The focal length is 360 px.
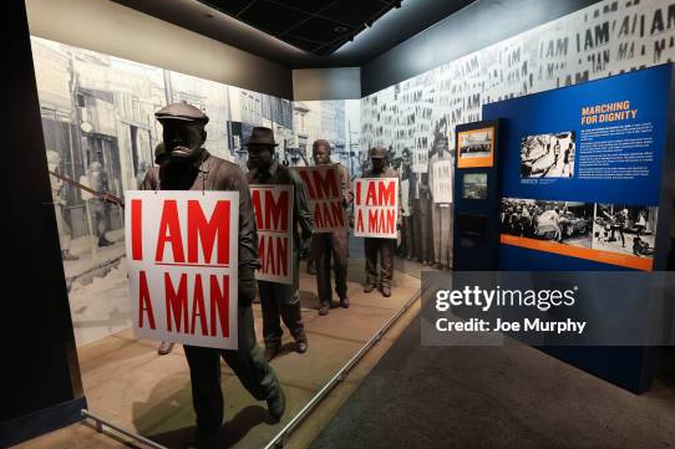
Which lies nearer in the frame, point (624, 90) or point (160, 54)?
point (624, 90)

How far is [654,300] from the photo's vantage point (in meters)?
2.57

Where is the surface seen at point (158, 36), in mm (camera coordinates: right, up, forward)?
(-2230, 2354, 4589)

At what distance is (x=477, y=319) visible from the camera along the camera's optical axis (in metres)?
3.98

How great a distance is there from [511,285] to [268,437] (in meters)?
2.66

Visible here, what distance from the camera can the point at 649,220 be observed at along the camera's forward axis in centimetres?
245

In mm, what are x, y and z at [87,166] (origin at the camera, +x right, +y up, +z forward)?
(-2621, 615, 3891)

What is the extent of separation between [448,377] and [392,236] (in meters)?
2.02

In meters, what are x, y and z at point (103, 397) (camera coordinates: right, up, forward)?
(-1.82, -1.35, 2.89)

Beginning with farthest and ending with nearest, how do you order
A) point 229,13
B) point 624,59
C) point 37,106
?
point 229,13 → point 624,59 → point 37,106

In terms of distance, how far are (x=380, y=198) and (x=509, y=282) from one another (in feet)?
6.05

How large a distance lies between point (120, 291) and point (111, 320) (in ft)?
1.06

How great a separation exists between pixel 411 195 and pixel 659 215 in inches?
161

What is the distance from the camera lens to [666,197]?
2413 mm

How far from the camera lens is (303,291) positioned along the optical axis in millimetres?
5466

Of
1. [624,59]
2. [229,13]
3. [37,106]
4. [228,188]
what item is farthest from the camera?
[229,13]

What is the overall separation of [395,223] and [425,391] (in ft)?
7.40

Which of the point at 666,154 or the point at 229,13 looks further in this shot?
the point at 229,13

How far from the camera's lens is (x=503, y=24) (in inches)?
167

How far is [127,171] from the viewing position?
4.26 metres

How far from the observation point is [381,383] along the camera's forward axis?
2.89 meters

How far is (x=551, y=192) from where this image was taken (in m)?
3.09

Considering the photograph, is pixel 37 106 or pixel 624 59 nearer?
pixel 37 106
